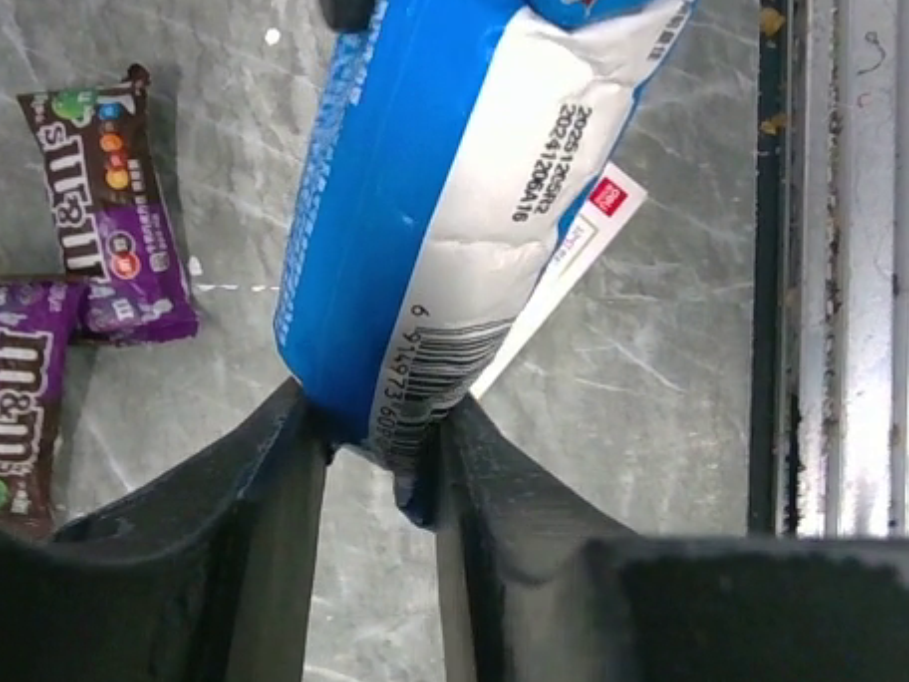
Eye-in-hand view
* **camera-to-purple packet at (110,220) distance (cm):** 33.6
* **lateral correction for the purple packet at (110,220) (cm; count right as positive):** -13.4
